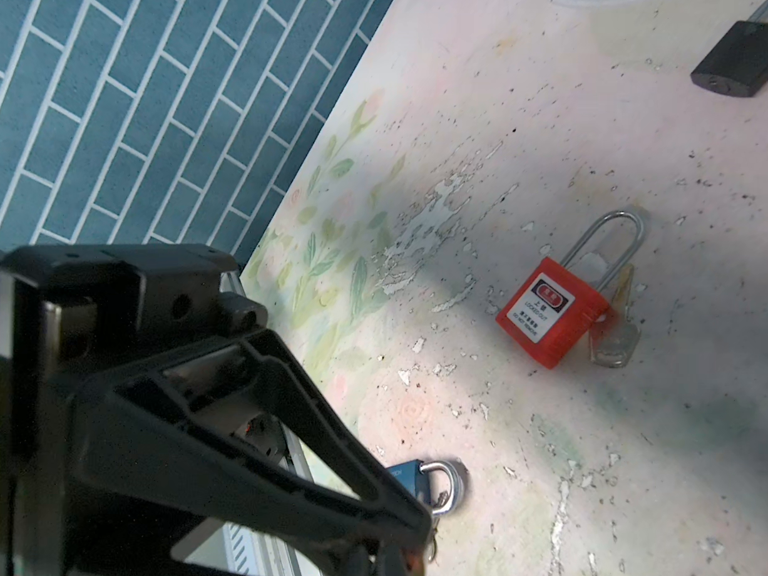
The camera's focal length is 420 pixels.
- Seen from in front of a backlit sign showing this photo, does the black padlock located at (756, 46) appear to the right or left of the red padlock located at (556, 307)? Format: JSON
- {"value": "right"}
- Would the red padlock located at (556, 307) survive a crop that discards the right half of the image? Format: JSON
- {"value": "no"}
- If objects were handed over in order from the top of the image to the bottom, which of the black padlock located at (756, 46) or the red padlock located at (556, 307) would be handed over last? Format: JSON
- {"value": "the red padlock"}
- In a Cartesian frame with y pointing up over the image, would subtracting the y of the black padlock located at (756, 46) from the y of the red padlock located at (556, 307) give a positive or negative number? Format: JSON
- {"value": "negative"}
